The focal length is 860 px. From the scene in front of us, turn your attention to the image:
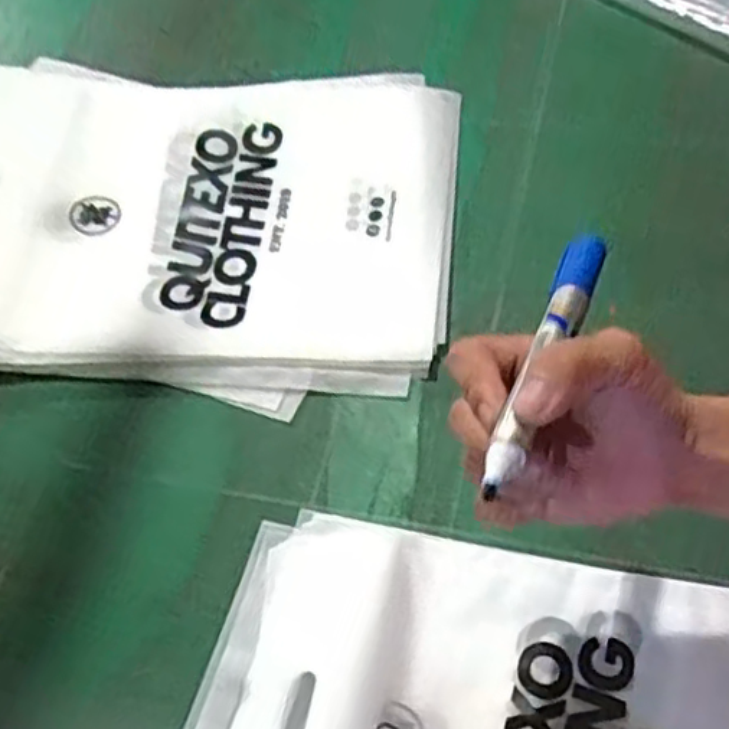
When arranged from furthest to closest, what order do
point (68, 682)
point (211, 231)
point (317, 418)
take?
1. point (211, 231)
2. point (317, 418)
3. point (68, 682)

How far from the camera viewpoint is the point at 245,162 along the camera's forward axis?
72.6 cm

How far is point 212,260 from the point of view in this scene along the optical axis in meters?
0.678

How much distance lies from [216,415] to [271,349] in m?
0.059

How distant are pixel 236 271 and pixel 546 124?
0.268 m

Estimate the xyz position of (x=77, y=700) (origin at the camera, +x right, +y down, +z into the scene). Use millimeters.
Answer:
(-174, 205, 526)

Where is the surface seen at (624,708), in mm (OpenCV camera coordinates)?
(146, 193, 447)

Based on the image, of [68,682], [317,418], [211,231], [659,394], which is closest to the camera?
[659,394]

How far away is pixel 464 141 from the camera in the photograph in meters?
0.712

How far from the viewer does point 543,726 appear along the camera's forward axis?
0.449 meters

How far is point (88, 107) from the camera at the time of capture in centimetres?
77.6

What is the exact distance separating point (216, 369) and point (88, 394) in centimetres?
9.0

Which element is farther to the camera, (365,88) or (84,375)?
(365,88)

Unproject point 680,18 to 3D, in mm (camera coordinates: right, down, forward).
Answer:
(263, -282, 739)

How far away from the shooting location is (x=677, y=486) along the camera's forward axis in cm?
37.3

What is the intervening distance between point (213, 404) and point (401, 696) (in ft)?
0.805

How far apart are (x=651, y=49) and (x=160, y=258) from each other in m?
0.427

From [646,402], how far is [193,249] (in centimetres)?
41.9

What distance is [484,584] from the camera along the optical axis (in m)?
0.502

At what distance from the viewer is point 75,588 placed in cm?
56.3

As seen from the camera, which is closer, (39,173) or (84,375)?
(84,375)

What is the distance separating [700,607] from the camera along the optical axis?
1.541 feet
